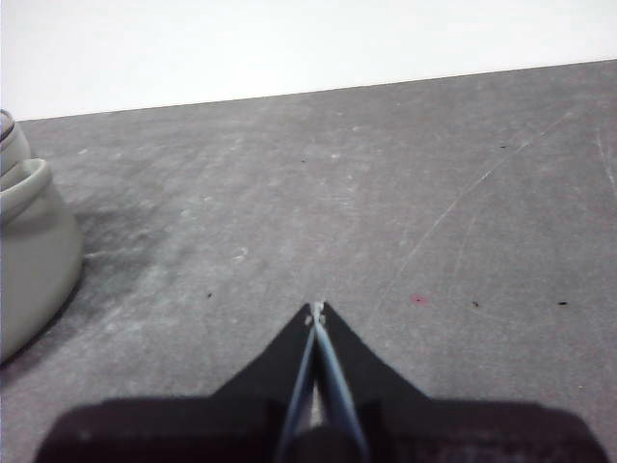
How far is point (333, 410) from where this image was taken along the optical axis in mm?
95

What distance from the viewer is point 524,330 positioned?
0.27 meters

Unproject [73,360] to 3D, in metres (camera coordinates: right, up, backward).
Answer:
(-0.168, -0.090, -0.303)

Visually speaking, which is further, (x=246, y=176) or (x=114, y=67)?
(x=114, y=67)

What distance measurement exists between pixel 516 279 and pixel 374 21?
20.83 inches

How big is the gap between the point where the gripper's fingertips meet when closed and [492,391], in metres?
0.15

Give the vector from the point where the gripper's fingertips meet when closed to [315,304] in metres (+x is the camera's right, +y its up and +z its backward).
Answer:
(0.000, -0.027, -0.177)

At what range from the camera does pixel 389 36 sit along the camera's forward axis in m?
0.69

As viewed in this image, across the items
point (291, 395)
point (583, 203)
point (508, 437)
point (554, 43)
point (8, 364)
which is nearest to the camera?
point (508, 437)

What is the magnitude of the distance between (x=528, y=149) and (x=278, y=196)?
0.875 ft

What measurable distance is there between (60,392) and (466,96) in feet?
1.92

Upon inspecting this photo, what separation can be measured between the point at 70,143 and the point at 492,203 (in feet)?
2.15

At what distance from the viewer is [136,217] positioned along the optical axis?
0.47m

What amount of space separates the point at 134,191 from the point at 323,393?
18.83 inches

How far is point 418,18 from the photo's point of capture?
673mm

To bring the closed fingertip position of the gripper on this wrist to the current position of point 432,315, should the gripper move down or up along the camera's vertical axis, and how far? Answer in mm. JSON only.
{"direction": "down", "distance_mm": 31}

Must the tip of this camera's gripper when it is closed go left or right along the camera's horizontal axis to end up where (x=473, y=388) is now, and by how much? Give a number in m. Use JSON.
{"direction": "right", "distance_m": 0.086}

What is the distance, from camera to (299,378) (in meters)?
0.09

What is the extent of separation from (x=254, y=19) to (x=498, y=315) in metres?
0.63

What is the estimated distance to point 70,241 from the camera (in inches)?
13.57

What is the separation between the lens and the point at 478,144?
48.8cm

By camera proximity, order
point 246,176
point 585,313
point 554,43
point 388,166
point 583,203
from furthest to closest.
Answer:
point 554,43 → point 246,176 → point 388,166 → point 583,203 → point 585,313

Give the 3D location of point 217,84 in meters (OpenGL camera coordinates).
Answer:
(-0.178, 0.262, -0.784)

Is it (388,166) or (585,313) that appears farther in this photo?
(388,166)

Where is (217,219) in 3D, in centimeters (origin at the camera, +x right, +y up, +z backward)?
(-10.0, 1.1, -43.7)

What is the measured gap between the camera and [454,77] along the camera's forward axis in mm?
707
